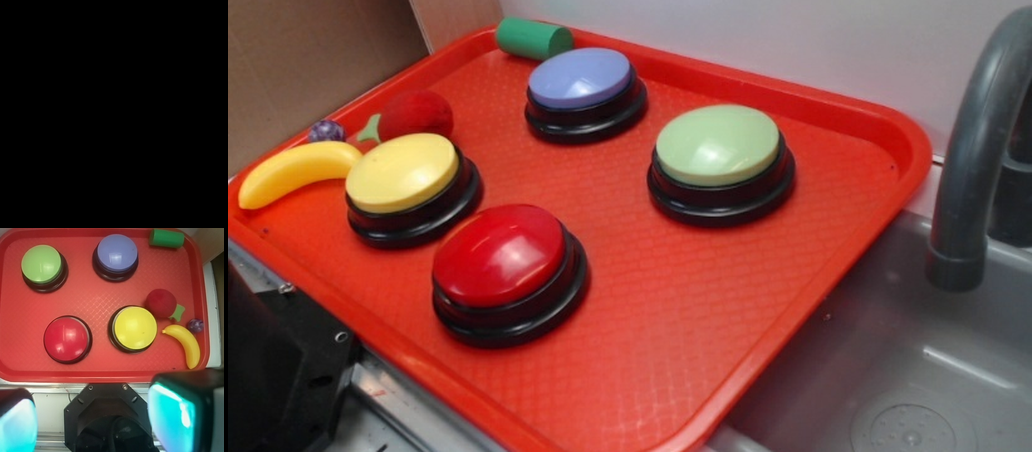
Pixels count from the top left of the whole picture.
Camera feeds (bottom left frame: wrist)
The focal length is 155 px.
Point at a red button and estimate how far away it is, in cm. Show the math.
Position in the image: (66, 339)
Edges: (67, 315), (67, 364)
Size in pixels = 364 - 315 = 49 px
Physical size ≈ 7.8 cm
Distance from the camera = focal length × physical size / size in pixels = 155 × 7.8 / 49 = 24.7 cm
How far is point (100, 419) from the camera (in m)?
0.197
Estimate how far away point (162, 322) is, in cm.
28.0
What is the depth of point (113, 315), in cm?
27.0
